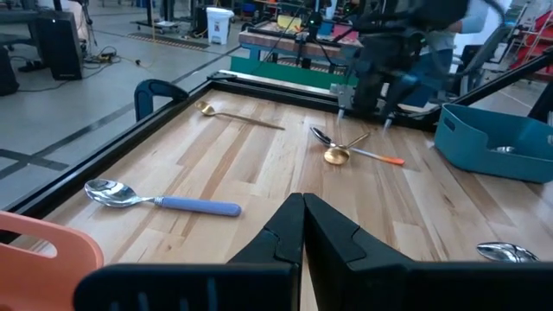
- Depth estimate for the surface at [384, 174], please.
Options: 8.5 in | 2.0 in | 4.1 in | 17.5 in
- 17.5 in
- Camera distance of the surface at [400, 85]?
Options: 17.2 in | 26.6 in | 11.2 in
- 17.2 in
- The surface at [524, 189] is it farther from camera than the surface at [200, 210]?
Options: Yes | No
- Yes
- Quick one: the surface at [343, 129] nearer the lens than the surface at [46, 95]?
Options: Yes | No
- Yes
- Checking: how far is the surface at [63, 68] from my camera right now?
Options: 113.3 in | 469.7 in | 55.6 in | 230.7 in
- 113.3 in
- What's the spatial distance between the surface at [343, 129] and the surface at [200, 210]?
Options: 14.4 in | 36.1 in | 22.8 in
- 14.4 in
